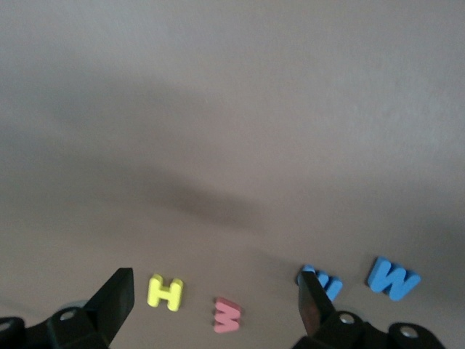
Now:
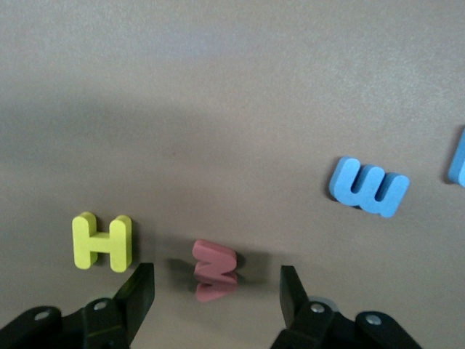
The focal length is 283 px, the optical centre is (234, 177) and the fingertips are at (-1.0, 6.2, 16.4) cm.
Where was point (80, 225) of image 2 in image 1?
[153, 282]
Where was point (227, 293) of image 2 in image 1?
[232, 330]
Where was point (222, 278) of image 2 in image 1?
[231, 321]
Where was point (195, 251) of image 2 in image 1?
[216, 304]
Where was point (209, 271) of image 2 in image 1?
[223, 316]
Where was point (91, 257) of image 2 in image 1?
[158, 300]
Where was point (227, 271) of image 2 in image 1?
[234, 318]
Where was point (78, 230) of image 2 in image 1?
[152, 285]
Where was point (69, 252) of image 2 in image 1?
[144, 295]
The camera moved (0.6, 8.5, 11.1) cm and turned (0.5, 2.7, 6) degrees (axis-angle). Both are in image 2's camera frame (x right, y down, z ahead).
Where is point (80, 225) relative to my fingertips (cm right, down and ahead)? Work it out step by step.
Same point in image 1: (153, 282)
Lens distortion: small
Corrected for the turn = (153, 282) rotated by (-0.5, -2.7, -6) degrees = (150, 295)
Disparity in x = 150 - 80 = 70 px
Pixels from centre = 150 - 234 = -84 px
Depth = (focal length * move right - pixels from centre * move ahead) / disparity = (283 * 0.6 - (-84) * 11.1) / 70 = (169.8 - (-932.4)) / 70 = 1102.2 / 70 = 15.7 cm
Right of the camera ~ -8.7 cm
Down from the camera ~ 2.7 cm
From the fingertips = (right, down, depth) - fingertips = (-8.7, 2.7, 15.7) - (-1.0, 6.2, 16.4) = (-7.7, -3.5, -0.7) cm
Between the fingers? no
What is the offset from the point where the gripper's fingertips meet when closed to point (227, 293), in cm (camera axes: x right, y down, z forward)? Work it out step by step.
Same point in image 1: (232, 330)
Lens distortion: small
Corrected for the turn = (232, 330) rotated by (-0.5, -2.7, -6) degrees = (235, 333)
Disparity in y = 333 - 293 = 40 px
Pixels from centre = 333 - 177 = 156 px
Depth = (focal length * move down - pixels from centre * move ahead) / disparity = (283 * 8.5 - 156 * 11.1) / 40 = (2405.5 - 1731.6) / 40 = 673.9 / 40 = 16.8 cm
Right of the camera = (x - centre x) * depth / focal length = (227 - 234) * 16.8 / 283 = -0.4 cm
Down from the camera = (y - centre y) * depth / focal length = (293 - 177) * 16.8 / 283 = 6.9 cm
From the fingertips = (right, down, depth) - fingertips = (-0.4, 6.9, 16.8) - (-1.0, 6.2, 16.4) = (0.6, 0.7, 0.4) cm
Between the fingers? maybe
